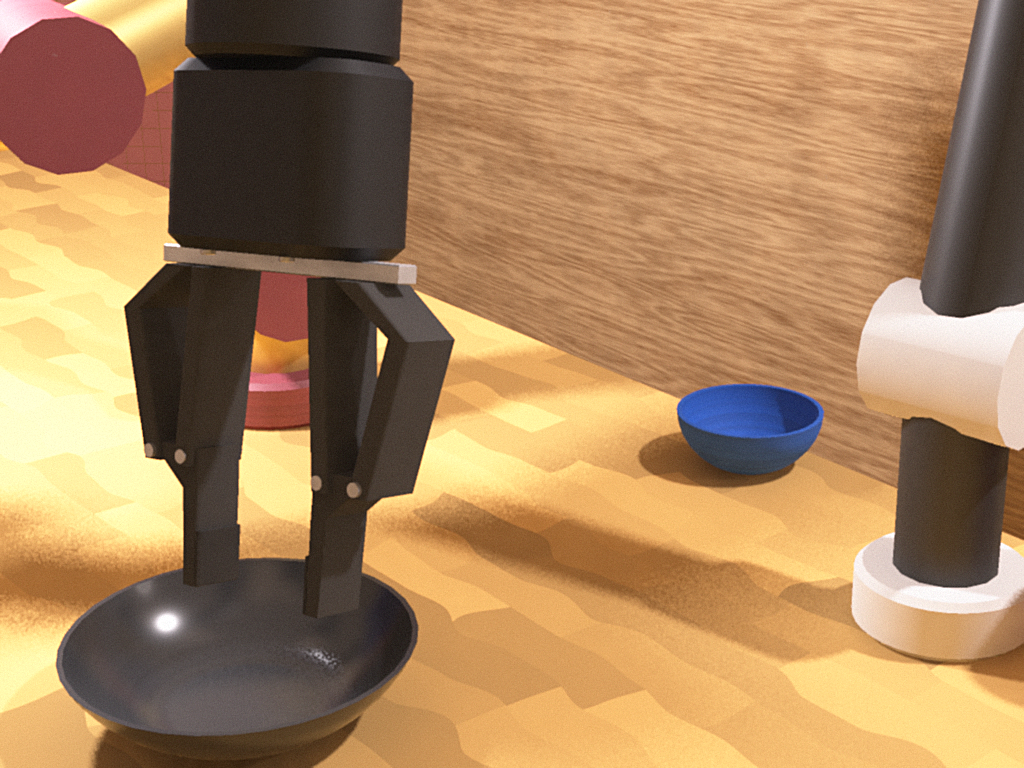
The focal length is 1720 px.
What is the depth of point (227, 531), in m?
0.574
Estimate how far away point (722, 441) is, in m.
1.102
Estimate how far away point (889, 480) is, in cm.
161.3
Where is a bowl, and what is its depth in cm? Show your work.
Location: (233, 661)
Edges: (64, 687), (417, 631)
Span in the image = sqrt((417 - 64)^2 + (687 - 631)^2) = 357 px
Actual span: about 17.2 cm
Depth = focal length * actual span / span in the image = 1720 * 17.2 / 357 = 82.9 cm
